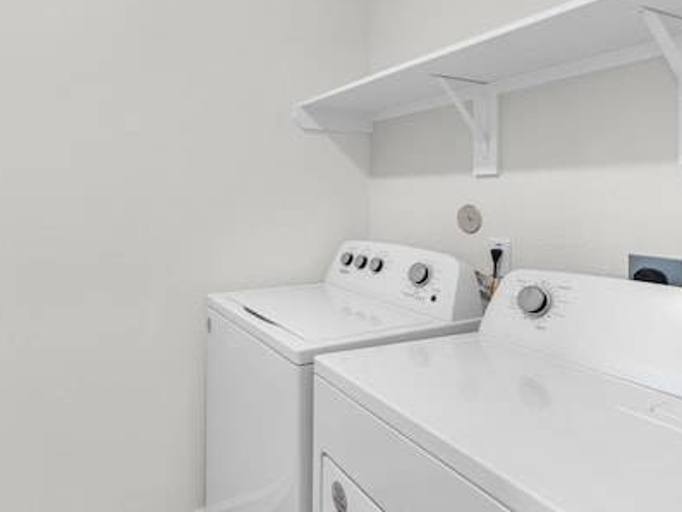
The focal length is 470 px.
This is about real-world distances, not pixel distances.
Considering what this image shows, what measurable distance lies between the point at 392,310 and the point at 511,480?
0.86m

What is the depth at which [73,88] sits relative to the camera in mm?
1347

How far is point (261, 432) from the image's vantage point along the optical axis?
1217 millimetres

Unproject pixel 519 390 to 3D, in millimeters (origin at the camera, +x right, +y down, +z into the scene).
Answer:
(311, 239, 941)

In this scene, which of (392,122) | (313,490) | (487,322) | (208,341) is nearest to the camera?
(313,490)

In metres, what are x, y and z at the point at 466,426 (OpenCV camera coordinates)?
(0.18, 0.25, 0.77)

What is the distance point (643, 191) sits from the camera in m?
1.21

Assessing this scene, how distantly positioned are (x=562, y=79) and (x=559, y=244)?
44cm

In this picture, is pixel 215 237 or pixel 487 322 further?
pixel 215 237

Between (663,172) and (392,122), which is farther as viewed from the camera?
(392,122)

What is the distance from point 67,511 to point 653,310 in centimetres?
170

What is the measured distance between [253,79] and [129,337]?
1.03 metres

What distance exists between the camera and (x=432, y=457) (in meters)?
0.75

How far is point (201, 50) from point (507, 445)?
1489 millimetres

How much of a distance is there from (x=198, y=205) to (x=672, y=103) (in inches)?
52.0

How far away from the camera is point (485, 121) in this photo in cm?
153

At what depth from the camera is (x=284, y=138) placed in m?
1.79

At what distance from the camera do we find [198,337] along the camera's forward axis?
1.65 m

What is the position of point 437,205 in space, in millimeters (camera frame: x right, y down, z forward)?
(326, -186, 1742)

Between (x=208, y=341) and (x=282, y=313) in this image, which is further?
(x=208, y=341)

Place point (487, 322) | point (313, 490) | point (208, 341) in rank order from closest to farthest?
point (313, 490), point (487, 322), point (208, 341)

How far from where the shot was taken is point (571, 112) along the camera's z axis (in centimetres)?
134

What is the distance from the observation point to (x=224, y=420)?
1.48m
